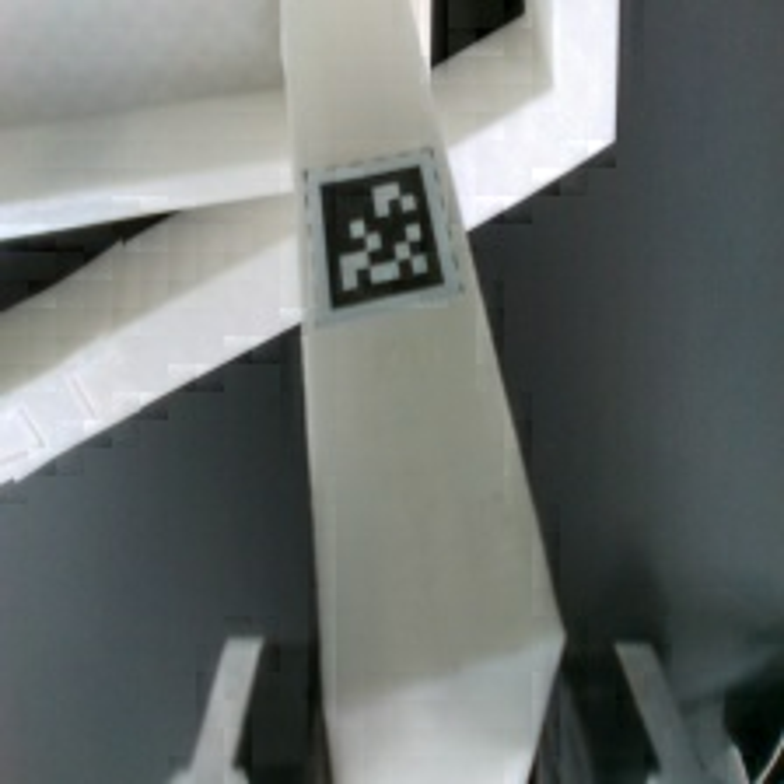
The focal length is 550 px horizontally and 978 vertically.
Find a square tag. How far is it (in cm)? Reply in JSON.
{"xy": [379, 229], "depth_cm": 9.9}
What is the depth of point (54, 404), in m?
0.192
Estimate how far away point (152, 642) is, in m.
0.302
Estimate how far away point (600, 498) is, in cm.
31.6
